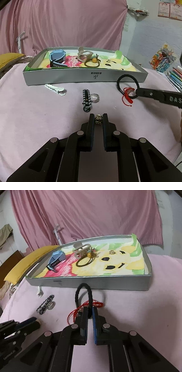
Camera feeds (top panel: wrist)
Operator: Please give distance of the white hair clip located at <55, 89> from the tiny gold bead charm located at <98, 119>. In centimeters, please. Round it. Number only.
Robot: 10
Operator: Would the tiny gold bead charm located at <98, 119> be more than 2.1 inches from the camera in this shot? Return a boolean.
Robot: true
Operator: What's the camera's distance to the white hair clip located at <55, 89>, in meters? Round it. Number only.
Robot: 0.16
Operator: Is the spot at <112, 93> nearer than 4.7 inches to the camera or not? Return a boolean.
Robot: false
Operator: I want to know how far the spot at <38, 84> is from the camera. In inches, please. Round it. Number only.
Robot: 7
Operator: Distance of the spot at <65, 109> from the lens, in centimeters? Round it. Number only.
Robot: 14
